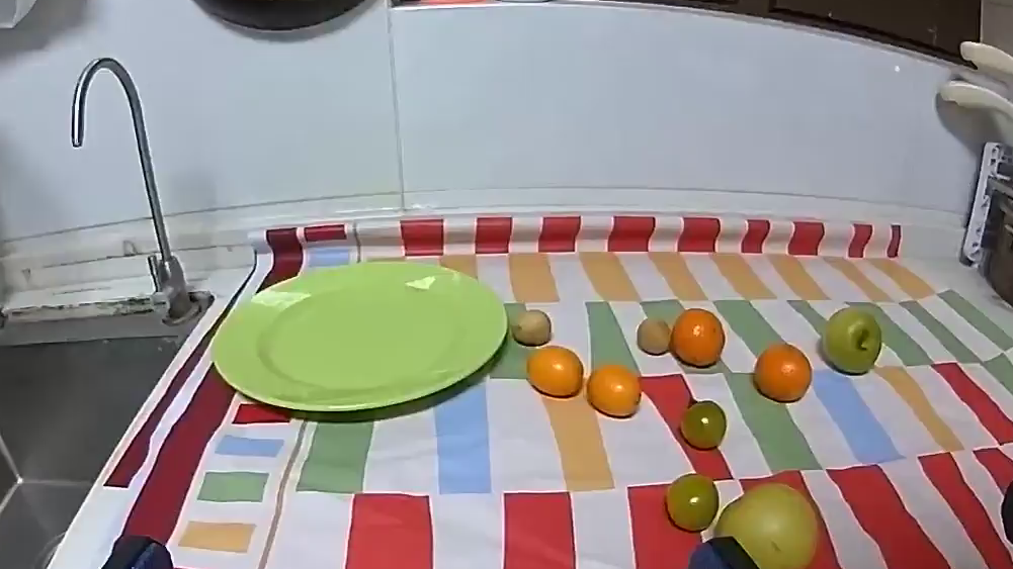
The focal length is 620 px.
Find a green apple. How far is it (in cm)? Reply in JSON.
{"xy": [850, 332], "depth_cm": 38.4}
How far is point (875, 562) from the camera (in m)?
0.26
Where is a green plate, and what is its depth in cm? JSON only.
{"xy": [361, 337], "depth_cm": 47.7}
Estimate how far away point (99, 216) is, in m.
0.62
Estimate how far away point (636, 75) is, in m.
0.53
